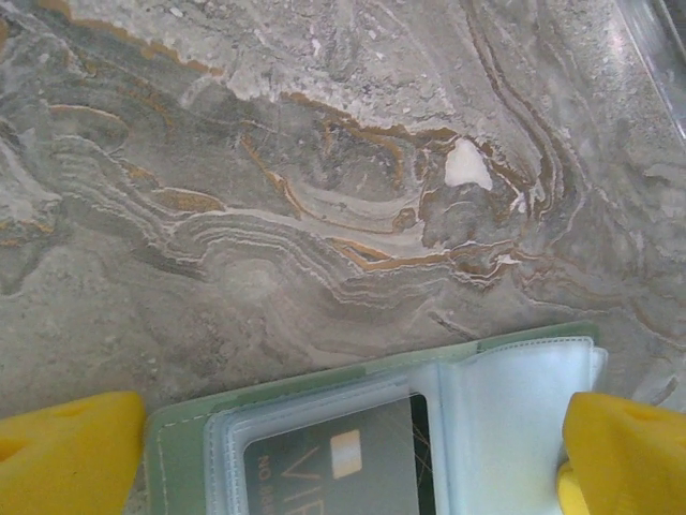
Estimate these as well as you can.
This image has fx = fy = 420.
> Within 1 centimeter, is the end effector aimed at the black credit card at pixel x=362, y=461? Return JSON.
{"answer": false}
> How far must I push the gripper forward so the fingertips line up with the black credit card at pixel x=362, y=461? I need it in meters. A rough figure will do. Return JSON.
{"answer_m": 0.01}
